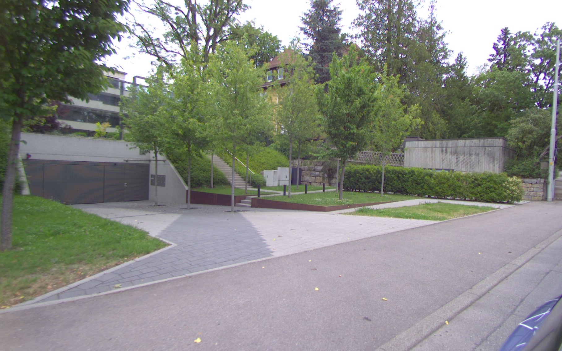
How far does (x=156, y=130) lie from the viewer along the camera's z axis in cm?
1375

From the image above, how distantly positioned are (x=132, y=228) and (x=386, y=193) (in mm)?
14416

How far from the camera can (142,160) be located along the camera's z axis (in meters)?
20.3

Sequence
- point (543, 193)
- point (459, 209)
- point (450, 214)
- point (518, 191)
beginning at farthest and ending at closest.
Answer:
1. point (543, 193)
2. point (518, 191)
3. point (459, 209)
4. point (450, 214)

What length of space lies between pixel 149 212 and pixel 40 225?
5.76 metres

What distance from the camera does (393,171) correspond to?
18.4 metres

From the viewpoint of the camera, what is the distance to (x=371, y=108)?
12.4 m

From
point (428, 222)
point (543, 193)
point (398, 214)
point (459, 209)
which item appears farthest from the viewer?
point (543, 193)

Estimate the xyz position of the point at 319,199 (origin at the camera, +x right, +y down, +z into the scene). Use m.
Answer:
(1.66, 0.99, 13.40)

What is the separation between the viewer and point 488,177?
1531cm

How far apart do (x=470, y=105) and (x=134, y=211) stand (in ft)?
140

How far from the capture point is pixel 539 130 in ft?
56.6

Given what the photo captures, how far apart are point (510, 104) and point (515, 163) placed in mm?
25235

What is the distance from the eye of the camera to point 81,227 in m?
6.15

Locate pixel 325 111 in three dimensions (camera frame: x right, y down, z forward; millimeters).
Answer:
(1786, -2509, 12421)

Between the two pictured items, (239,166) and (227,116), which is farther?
(239,166)

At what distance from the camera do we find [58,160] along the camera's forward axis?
55.0 feet

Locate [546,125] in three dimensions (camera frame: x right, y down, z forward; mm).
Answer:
(15727, -2886, 18039)

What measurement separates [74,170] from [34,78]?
601 inches

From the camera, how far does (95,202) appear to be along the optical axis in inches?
719

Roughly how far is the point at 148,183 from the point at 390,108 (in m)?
15.8

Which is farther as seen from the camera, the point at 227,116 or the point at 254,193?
the point at 254,193

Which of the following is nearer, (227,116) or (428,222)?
(428,222)
